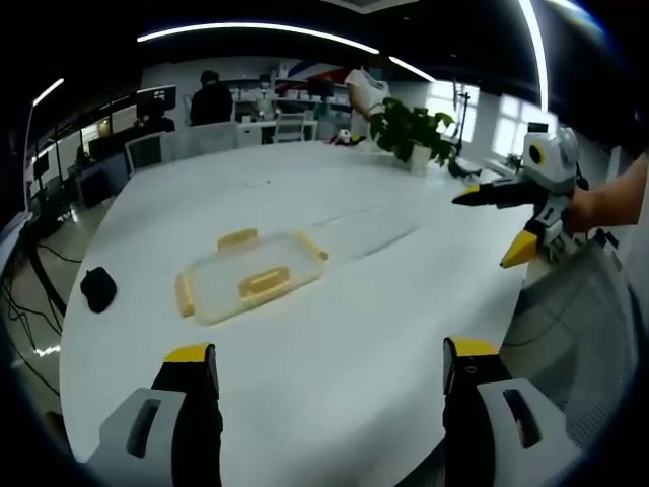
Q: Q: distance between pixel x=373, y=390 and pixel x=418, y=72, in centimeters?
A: 627.9 centimeters
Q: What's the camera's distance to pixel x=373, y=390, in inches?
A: 6.1 inches
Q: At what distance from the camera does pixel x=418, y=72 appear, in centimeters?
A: 387.5 centimeters
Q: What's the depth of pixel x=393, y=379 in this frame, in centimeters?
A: 16.3 centimeters
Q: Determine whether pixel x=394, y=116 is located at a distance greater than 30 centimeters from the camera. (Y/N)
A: Y
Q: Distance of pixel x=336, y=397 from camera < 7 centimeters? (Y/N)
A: N
